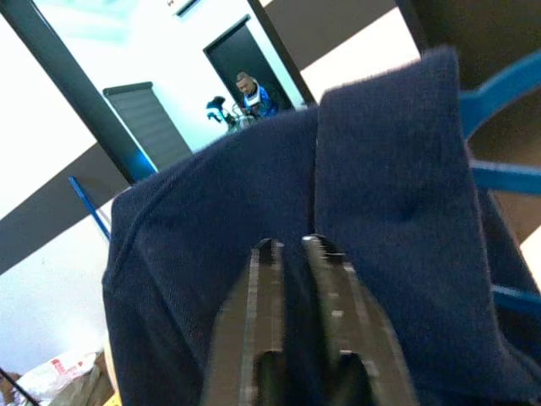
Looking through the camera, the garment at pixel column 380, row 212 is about ten centimetres away.
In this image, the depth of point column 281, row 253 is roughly nine centimetres.
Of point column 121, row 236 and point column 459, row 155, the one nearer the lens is point column 459, row 155.
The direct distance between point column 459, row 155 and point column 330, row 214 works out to four centimetres.
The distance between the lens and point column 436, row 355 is nine centimetres.
